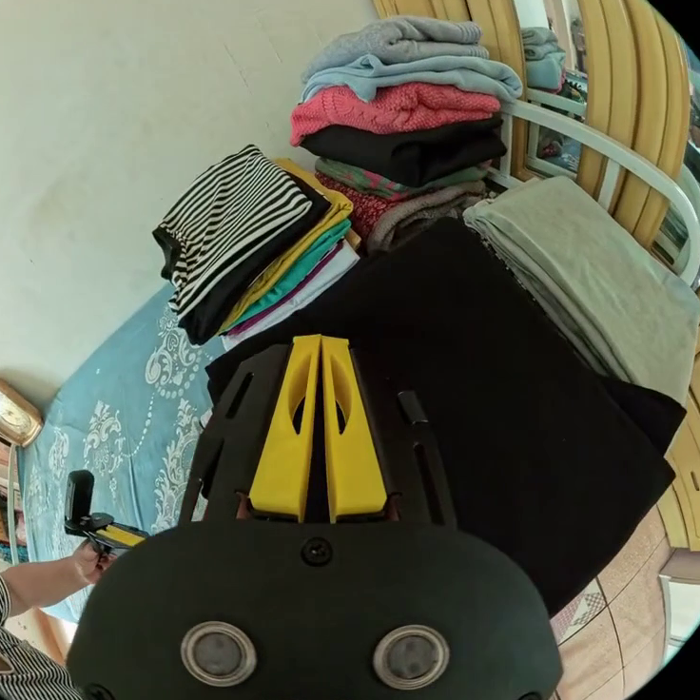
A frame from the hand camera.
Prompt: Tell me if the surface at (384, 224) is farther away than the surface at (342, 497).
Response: Yes

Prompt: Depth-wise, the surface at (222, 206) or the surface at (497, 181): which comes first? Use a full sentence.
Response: Of the surface at (222, 206) and the surface at (497, 181), the camera is closer to the surface at (222, 206).

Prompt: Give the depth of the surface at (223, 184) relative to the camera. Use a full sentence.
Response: The z-distance from the camera to the surface at (223, 184) is 26 centimeters.

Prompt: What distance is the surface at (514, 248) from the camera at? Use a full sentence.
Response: The surface at (514, 248) sits 16 centimeters from the camera.

